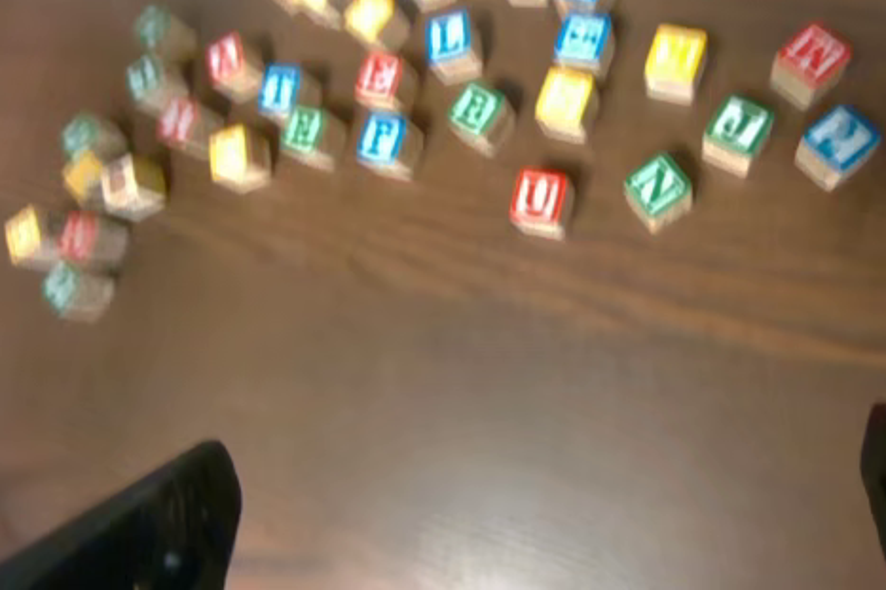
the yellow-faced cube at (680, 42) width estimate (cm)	3
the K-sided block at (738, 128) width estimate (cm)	3
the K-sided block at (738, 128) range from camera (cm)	35
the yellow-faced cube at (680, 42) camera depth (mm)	371
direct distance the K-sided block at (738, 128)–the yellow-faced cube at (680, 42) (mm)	66
